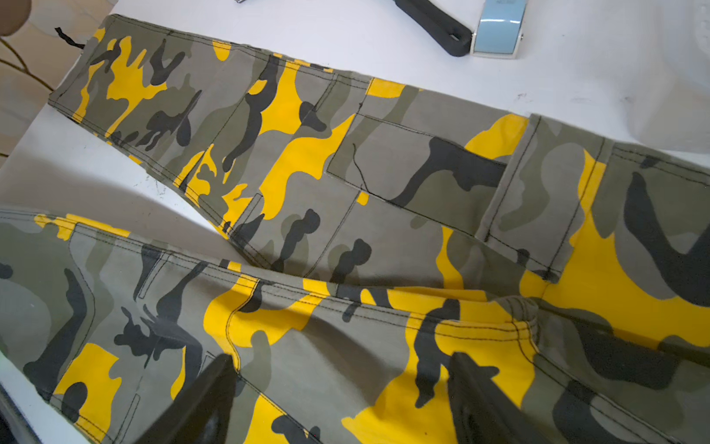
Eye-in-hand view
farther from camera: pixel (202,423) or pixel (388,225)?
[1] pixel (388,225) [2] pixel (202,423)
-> [1]
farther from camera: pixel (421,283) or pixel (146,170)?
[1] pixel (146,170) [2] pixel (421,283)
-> [1]
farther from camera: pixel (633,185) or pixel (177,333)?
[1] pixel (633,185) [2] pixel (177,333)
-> [2]
